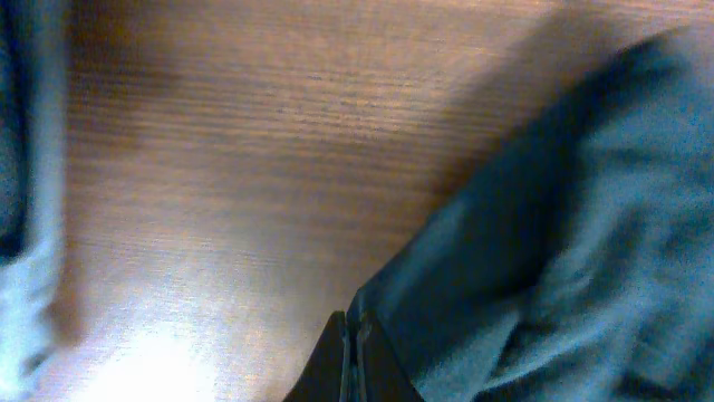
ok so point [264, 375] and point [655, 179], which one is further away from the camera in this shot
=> point [264, 375]
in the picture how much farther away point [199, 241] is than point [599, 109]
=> 2.4 cm
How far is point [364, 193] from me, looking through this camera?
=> 15.1 cm
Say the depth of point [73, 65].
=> 13.6 cm
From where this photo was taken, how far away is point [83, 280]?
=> 15.6 cm
